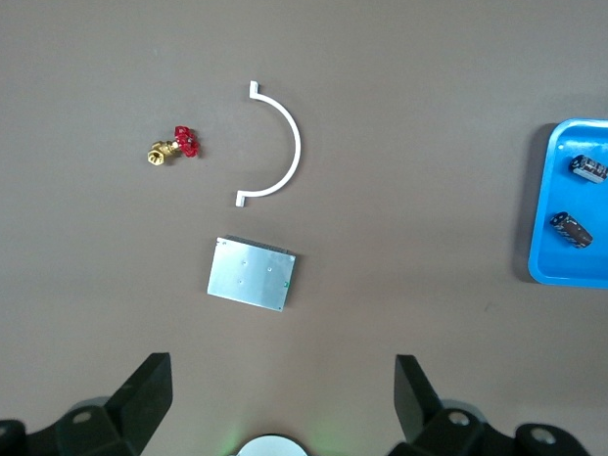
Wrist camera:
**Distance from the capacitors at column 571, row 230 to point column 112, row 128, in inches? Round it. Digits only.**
30

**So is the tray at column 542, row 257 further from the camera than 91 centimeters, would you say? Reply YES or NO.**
NO

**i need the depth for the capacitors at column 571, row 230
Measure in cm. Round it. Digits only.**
60

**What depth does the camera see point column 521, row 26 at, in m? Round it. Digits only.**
0.58

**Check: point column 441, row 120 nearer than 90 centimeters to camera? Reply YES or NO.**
YES

